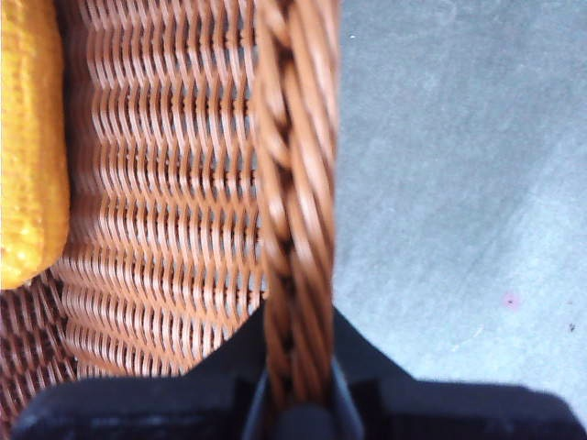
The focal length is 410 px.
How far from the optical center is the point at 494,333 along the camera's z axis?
0.27m

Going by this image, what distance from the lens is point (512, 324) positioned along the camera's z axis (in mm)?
263

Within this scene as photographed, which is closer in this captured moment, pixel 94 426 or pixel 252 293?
pixel 94 426

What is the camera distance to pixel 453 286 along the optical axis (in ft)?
0.88

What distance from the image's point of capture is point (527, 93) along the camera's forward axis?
243 mm

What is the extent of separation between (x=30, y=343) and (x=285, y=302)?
20.7 cm

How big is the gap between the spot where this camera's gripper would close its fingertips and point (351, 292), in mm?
165

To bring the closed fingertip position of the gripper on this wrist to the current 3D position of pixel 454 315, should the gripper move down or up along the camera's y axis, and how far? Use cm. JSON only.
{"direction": "down", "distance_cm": 3.4}

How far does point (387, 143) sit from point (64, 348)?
0.23 m

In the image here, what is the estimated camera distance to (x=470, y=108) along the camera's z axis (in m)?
0.25

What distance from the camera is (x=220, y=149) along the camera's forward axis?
0.17m

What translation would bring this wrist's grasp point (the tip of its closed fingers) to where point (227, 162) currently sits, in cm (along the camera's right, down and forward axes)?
(-3.2, -5.3, 5.0)

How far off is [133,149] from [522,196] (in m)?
0.22

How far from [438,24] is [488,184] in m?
0.10

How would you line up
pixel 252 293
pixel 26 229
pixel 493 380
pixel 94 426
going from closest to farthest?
pixel 94 426, pixel 252 293, pixel 26 229, pixel 493 380

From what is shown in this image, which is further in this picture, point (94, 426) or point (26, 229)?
point (26, 229)

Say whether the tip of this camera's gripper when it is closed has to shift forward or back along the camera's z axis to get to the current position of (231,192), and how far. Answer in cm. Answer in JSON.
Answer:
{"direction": "forward", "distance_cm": 5.0}

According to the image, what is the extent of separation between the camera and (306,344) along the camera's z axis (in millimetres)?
83

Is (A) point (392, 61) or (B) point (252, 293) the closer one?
(B) point (252, 293)

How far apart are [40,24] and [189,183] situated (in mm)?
103

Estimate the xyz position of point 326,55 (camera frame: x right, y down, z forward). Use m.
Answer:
(0.005, -0.029, 0.075)

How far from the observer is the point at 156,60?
0.18 m

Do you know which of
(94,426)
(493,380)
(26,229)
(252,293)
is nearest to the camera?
(94,426)

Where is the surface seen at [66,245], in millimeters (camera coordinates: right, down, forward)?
(-122, 14, 216)

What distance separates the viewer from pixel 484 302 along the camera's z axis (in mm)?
265

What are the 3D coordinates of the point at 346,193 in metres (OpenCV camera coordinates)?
(0.030, -0.017, 0.274)

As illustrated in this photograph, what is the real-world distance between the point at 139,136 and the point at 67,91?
5.2 centimetres
